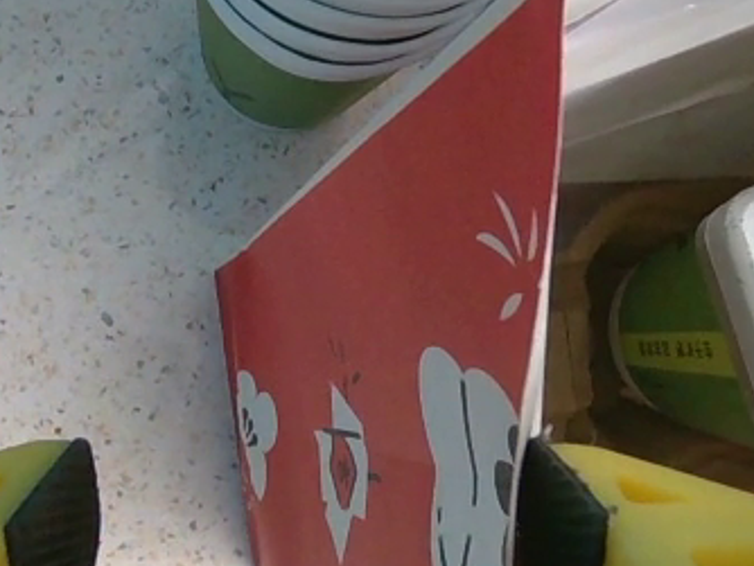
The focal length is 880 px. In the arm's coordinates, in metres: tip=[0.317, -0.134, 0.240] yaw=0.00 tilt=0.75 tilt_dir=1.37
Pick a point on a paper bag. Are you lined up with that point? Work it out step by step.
Paper bag: pixel (382, 312)
Spot straight below the gripper: (190, 423)
Gap right in the picture ~ 0.015 m
Gap up in the picture ~ 0.021 m
Picture right, in the arm's axes = (cos(yaw), sin(yaw)) = (cos(0.00), sin(0.00)) = (1.000, 0.000)
Picture up, in the arm's axes = (-sin(yaw), cos(yaw)) = (0.000, 1.000)
Move = gap right * picture right + gap up * picture up = 0.015 * (1.000, 0.000) + 0.021 * (0.000, 1.000) = (0.015, 0.021) m
Target = tip + move = (0.317, -0.134) + (0.015, 0.021) = (0.332, -0.113) m
Length of the move = sqrt(0.015**2 + 0.021**2) = 0.026 m
Lined up (within 0.02 m)? 0.026 >= 0.02, so no
